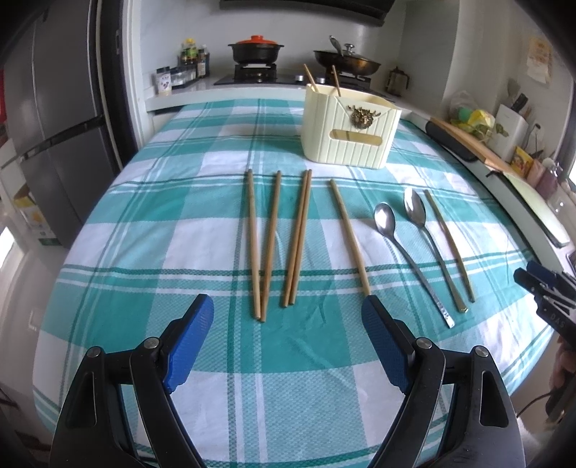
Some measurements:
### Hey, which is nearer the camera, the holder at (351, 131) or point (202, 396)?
Between point (202, 396) and the holder at (351, 131), the nearer to the camera turns out to be point (202, 396).

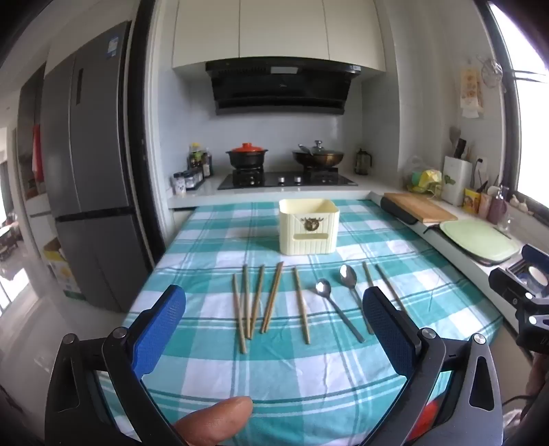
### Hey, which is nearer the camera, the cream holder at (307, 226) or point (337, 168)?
Between point (337, 168) and the cream holder at (307, 226), the nearer to the camera turns out to be the cream holder at (307, 226).

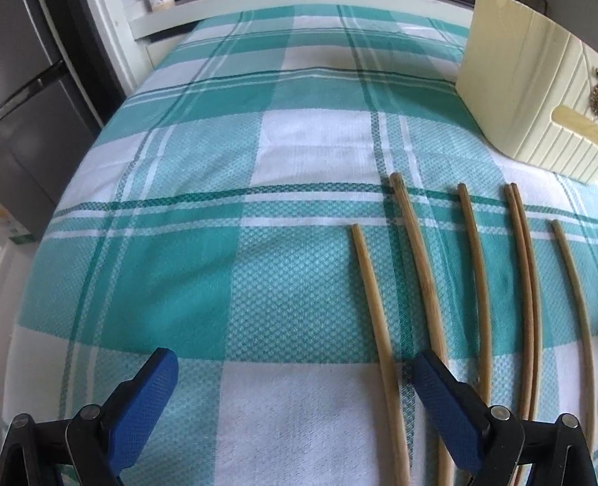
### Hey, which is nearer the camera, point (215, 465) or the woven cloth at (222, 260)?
Between the woven cloth at (222, 260) and point (215, 465), the nearer to the camera turns out to be point (215, 465).

